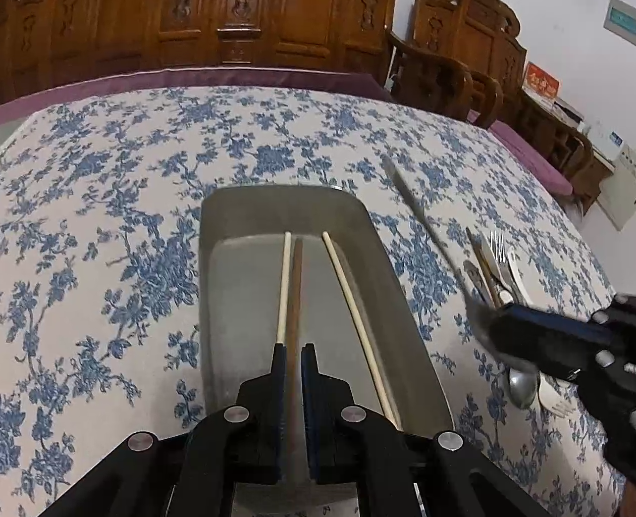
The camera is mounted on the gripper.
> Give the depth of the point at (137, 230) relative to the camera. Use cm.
24.3 cm
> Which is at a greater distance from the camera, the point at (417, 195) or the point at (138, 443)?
the point at (417, 195)
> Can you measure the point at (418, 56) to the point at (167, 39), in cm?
88.7 cm
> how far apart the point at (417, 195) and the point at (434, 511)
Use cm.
35.9 cm
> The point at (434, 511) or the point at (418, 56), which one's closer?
the point at (434, 511)
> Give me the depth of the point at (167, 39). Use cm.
83.7 cm
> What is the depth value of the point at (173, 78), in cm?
80.2 cm
